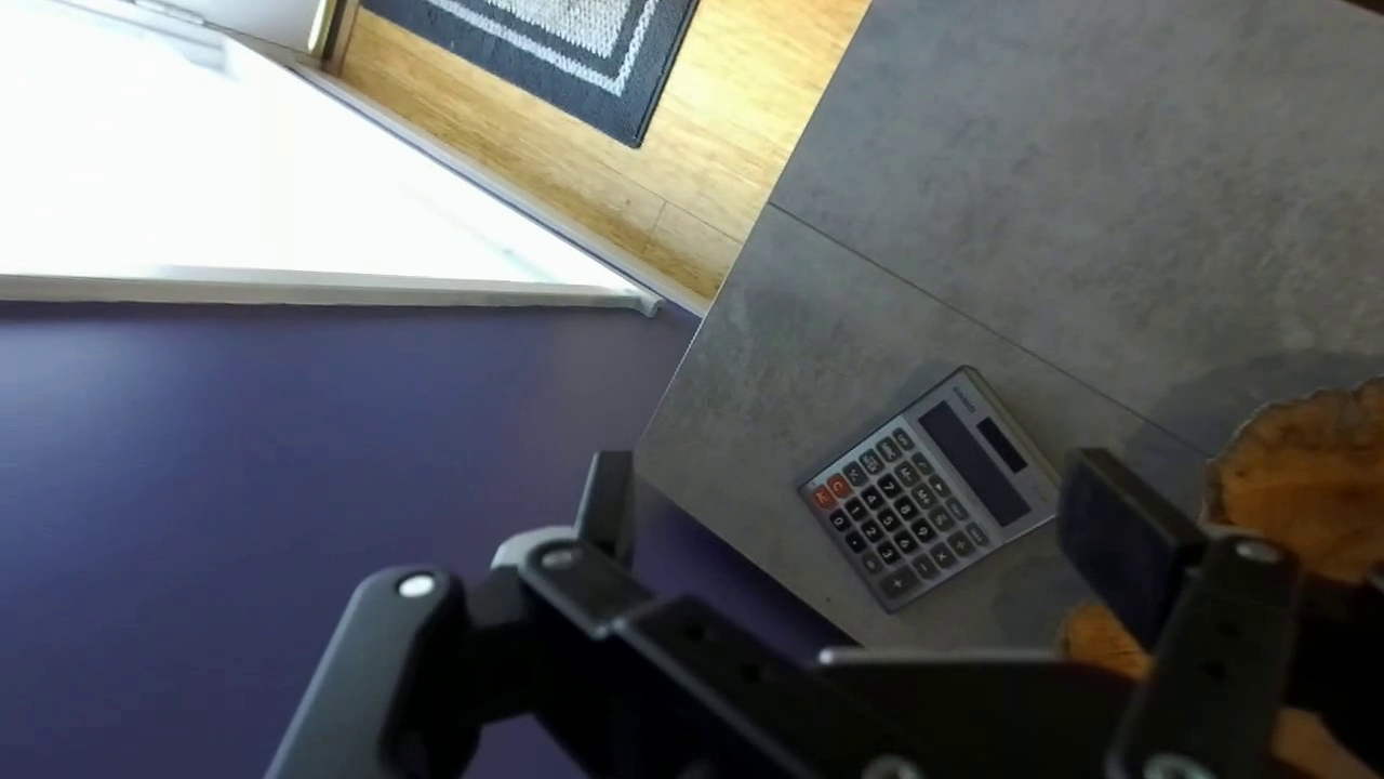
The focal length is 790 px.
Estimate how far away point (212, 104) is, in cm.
121.5
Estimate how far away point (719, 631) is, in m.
0.093
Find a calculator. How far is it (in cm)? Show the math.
Pixel: (939, 488)
Edges: (847, 559), (1021, 431)
Size in pixels = √((1021 - 847)² + (559 - 431)²) = 216 px
Physical size ≈ 14.3 cm
Depth = focal length × physical size / size in pixels = 790 × 14.3 / 216 = 52.3 cm
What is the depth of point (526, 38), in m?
1.510
